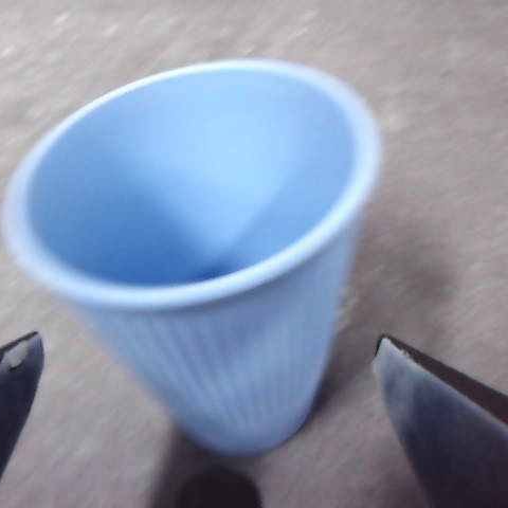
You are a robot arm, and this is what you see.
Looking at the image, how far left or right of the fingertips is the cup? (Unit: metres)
left by 0.007 m
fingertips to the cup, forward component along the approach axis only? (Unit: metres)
0.026 m
